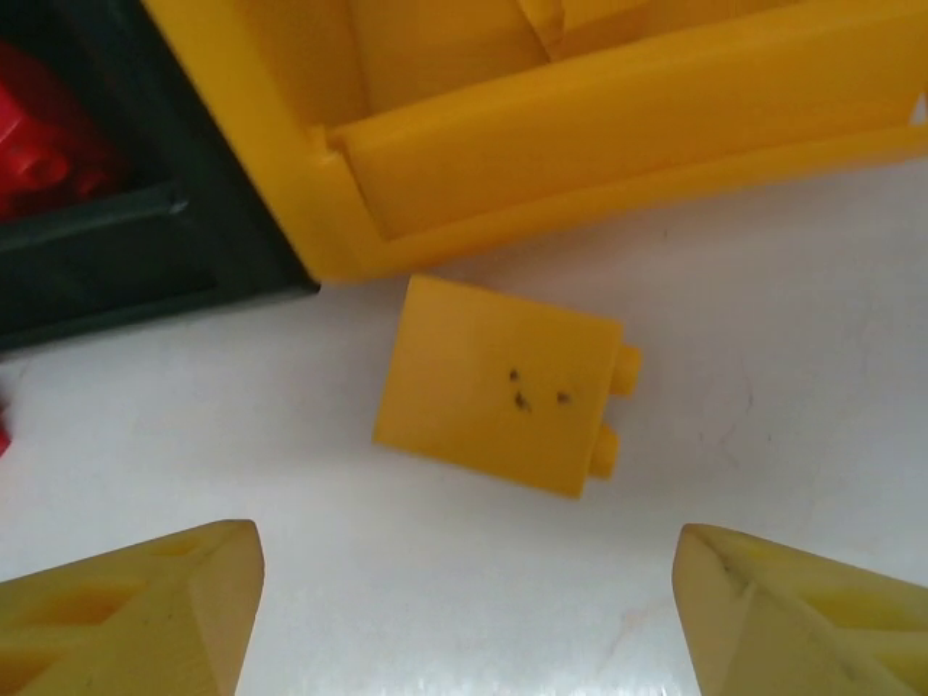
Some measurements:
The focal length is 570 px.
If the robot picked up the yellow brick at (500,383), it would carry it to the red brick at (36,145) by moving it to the left in the frame.
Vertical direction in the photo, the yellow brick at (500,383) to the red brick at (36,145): up.
